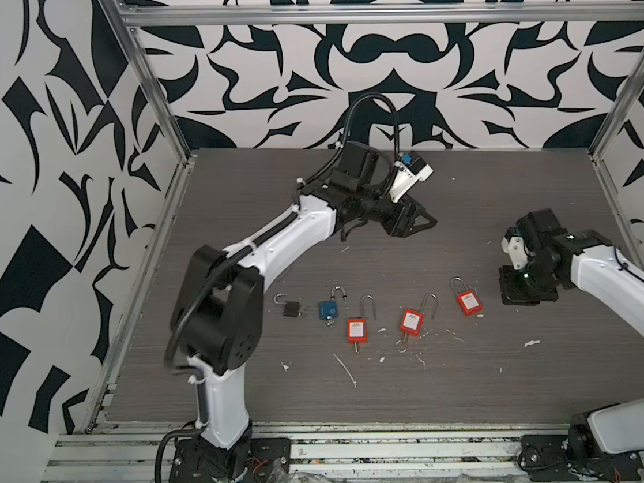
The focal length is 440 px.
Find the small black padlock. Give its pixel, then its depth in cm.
(289, 308), 94.0 cm
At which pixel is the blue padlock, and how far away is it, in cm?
(330, 309), 92.7 cm
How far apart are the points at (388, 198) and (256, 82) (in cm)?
55.6
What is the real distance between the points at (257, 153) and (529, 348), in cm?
87.7
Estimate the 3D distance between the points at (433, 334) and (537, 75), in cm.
69.6
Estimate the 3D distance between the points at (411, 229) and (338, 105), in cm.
50.4
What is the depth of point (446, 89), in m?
1.136
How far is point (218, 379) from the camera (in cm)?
53.9
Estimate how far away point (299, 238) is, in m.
0.592
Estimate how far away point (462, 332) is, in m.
0.918
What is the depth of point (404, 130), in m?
1.235
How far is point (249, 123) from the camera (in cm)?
122.1
